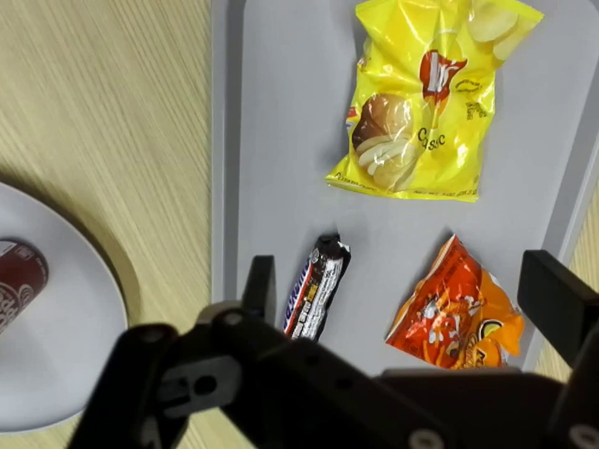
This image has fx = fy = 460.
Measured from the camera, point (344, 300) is 414mm away.
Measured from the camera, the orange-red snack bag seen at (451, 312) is 375mm away.
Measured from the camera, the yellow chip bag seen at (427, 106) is 310mm away.
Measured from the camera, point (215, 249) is 376mm away.
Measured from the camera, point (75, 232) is 370mm away.
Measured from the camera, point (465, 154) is 328mm away.
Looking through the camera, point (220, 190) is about 355mm away.
